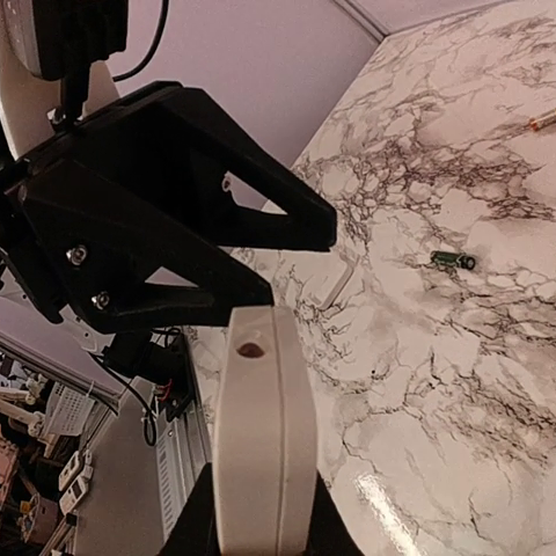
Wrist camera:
> Lateral shift needed to align the end effector with the gold battery at pixel (551, 116) (centimetres)? No need to be exact. Digits only. Use signs: + is right.
25
> What's the lateral misalignment of the dark-green battery at pixel (453, 261) relative to the jaws (centimetres)? No need to be exact. Digits only. Positive means right.
16
> what's the forward distance to the dark-green battery at pixel (453, 261) from the fingertips along the tool axis
Measure in centimetres. No need to be exact. Digits only.
20
> Please report the up or down distance, in the wrist camera image, between the gripper's pointing line and the gold battery at pixel (551, 116). Measure in centimetres. No need to be exact. Digits only. Positive means up.
10
> how far ahead along the gripper direction is the gold battery at pixel (551, 116)
Measure in centimetres. No need to be exact. Digits only.
22
